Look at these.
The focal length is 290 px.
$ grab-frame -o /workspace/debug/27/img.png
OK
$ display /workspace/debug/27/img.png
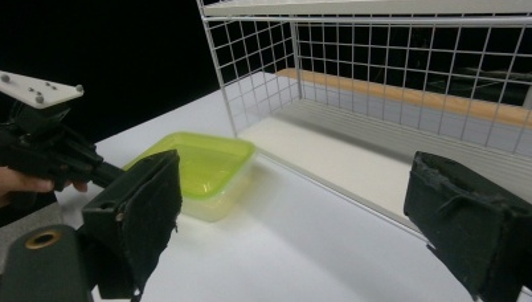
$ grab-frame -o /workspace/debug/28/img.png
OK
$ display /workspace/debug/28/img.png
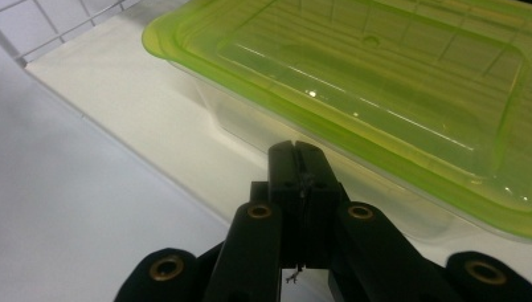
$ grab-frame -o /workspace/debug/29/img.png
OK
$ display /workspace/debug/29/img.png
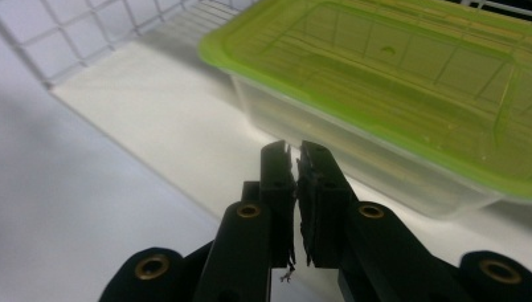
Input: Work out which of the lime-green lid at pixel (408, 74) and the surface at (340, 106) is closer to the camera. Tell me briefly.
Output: Going with the surface at (340, 106).
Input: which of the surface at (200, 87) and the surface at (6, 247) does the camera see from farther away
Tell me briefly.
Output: The surface at (200, 87) is farther.
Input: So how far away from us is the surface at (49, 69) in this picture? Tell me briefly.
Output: About 23.0 centimetres.
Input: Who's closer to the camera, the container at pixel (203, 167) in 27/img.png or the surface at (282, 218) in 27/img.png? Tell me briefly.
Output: The surface at (282, 218) in 27/img.png, it seems.
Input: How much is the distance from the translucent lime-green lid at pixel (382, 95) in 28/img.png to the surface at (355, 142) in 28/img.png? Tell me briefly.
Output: About 10.9 centimetres.
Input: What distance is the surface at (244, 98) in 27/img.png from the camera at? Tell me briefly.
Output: Around 60.5 centimetres.
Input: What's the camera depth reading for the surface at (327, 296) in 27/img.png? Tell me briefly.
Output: Somewhere near 23.5 centimetres.
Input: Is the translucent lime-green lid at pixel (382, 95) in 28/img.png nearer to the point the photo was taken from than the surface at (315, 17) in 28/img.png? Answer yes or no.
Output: Yes
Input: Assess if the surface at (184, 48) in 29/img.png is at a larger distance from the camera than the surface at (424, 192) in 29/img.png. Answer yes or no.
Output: Yes
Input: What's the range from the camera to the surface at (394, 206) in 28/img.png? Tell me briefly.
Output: 10.4 centimetres or so.
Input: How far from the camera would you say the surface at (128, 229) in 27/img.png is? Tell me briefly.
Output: 6.4 centimetres, roughly.
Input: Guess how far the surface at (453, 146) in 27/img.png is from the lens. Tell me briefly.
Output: It's roughly 34.6 centimetres from the lens.
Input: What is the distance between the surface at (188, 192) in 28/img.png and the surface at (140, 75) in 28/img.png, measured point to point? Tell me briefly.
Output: About 8.6 centimetres apart.
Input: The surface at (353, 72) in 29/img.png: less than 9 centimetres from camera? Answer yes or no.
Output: No
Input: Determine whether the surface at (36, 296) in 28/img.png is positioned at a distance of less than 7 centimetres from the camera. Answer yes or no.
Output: No
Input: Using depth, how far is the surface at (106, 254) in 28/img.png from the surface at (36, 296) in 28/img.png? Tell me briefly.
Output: Around 2.9 centimetres, point to point.
